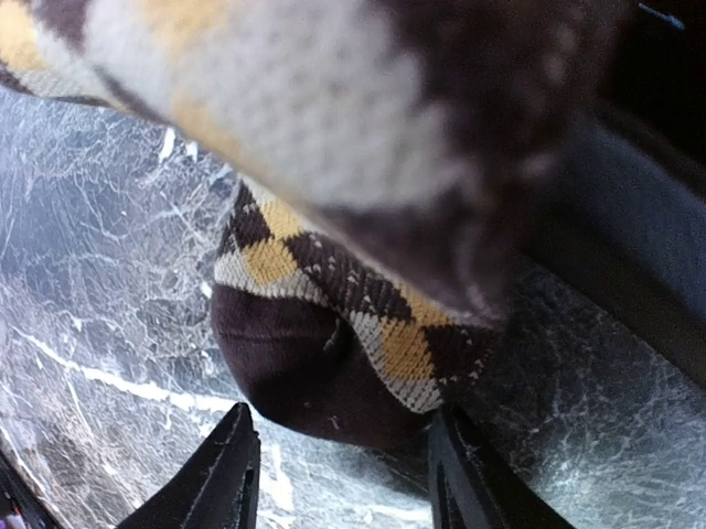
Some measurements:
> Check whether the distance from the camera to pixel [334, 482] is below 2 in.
no
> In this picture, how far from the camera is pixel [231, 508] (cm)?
Looks like 7.8 cm.
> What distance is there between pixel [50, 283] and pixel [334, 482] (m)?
approx 0.176 m
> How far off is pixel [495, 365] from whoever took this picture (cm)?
Approximately 8.8 cm.
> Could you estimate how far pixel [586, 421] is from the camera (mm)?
Close to 79 mm.
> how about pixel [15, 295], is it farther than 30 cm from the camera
no
